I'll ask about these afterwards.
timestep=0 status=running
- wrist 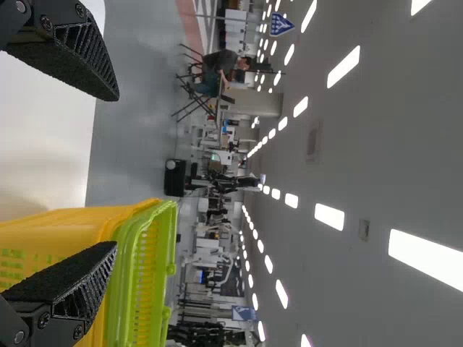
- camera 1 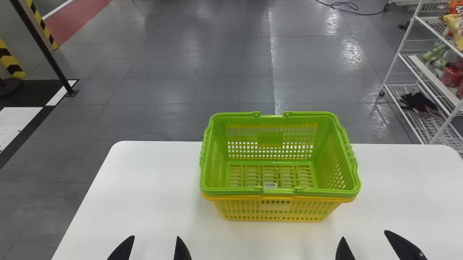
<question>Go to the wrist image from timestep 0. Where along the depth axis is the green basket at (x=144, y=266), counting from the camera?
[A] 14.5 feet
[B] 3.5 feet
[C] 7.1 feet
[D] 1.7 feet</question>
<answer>D</answer>
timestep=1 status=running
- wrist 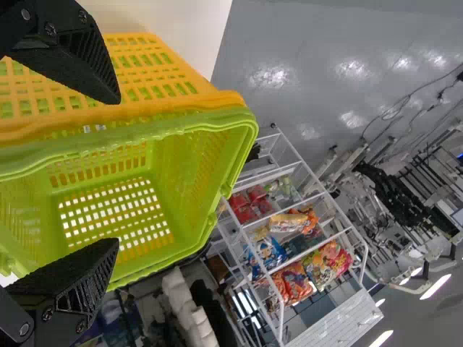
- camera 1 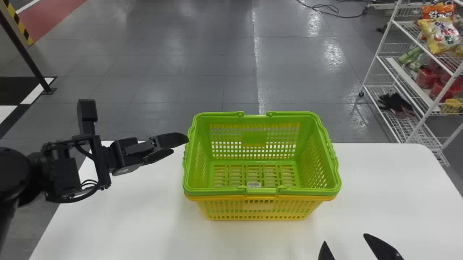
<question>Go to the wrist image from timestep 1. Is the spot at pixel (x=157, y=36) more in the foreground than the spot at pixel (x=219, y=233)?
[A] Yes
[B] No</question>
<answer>A</answer>
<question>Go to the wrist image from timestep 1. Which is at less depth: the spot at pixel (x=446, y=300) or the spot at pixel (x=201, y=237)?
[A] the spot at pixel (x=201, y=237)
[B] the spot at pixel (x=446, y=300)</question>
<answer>A</answer>
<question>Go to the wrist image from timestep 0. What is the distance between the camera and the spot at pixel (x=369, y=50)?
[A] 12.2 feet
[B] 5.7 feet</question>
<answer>A</answer>
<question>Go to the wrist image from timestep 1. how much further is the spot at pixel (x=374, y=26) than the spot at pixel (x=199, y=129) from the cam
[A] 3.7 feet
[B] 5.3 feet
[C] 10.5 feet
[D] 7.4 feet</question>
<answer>B</answer>
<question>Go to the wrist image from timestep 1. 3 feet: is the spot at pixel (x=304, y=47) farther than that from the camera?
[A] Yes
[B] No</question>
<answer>A</answer>
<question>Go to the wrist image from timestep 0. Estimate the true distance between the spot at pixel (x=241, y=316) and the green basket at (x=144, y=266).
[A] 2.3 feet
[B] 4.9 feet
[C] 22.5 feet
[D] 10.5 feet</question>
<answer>C</answer>
